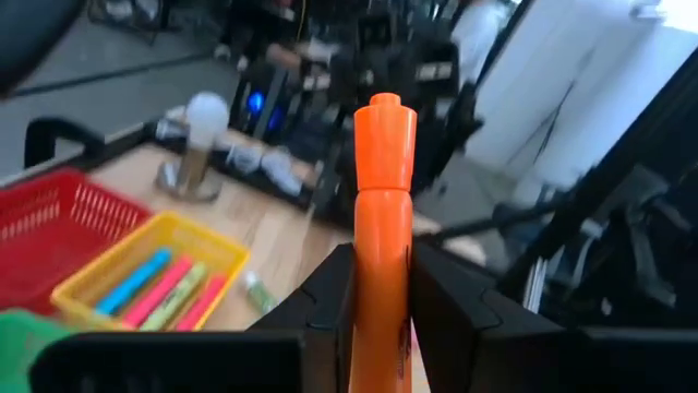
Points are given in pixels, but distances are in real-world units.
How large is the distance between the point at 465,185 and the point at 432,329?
408.3 cm

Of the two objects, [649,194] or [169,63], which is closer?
[649,194]

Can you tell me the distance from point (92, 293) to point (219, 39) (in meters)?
4.845

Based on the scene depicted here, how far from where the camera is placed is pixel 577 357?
0.037 m

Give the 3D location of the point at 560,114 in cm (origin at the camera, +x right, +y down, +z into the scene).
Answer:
(237.3, -97.7, 398.4)

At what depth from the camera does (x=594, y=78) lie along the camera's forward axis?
12.213 ft

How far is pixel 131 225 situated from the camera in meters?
0.400

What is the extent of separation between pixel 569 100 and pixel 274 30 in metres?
3.415

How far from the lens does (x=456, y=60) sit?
0.378m

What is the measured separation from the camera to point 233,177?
0.631 metres

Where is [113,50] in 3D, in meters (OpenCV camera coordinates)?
(-2.141, -1.345, 3.148)

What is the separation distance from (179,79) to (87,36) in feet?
2.857

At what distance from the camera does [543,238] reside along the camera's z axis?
2.065 feet

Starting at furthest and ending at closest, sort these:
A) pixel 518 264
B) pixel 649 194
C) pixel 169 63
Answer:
1. pixel 169 63
2. pixel 649 194
3. pixel 518 264

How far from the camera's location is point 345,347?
0.069 metres

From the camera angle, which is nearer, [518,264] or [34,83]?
[518,264]

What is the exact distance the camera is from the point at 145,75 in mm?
2993
